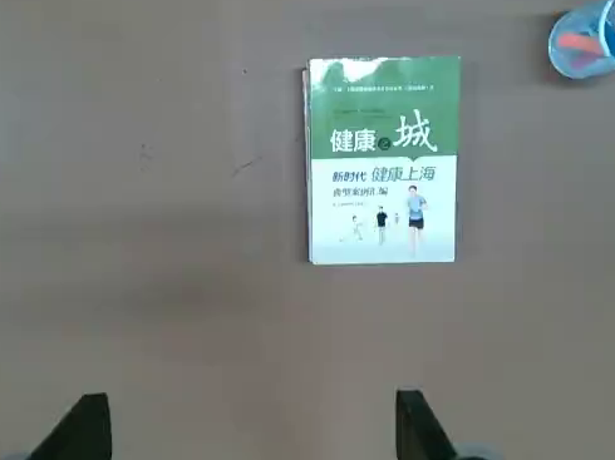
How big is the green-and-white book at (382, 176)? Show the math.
Actual size ≈ 24.2 cm
Endpoints: (382, 57), (382, 263)
Size in pixels = 263 - 57 = 206 px
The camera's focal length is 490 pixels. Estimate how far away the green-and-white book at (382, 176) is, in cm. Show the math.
Distance = focal length × actual size / size in pixels = 490 × 24.2 / 206 = 57.6 cm
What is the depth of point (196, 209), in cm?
61.9
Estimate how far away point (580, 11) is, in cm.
55.9
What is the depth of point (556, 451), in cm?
68.5
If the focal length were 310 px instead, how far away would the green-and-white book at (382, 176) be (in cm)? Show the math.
Distance = focal length × actual size / size in pixels = 310 × 24.2 / 206 = 36.4 cm
